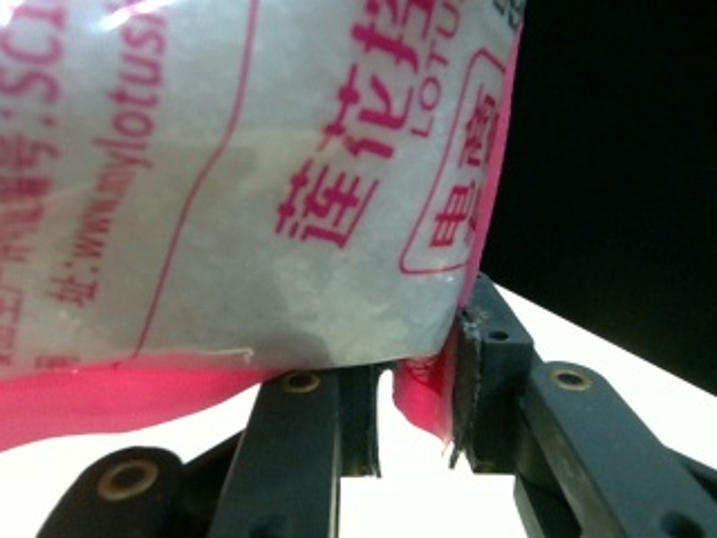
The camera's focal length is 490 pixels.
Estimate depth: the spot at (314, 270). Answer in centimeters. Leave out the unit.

6.5

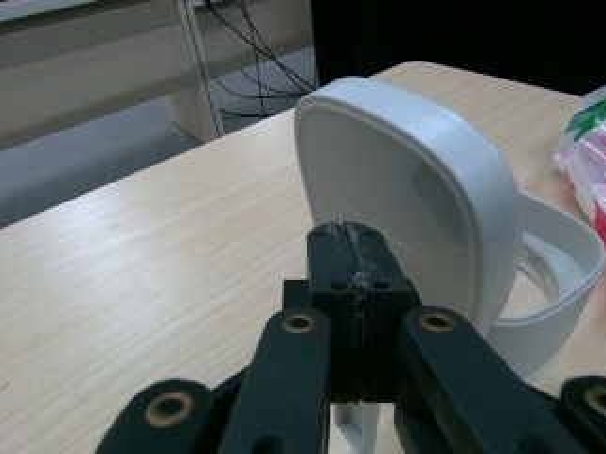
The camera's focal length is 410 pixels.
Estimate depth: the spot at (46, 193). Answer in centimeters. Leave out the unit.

184.6

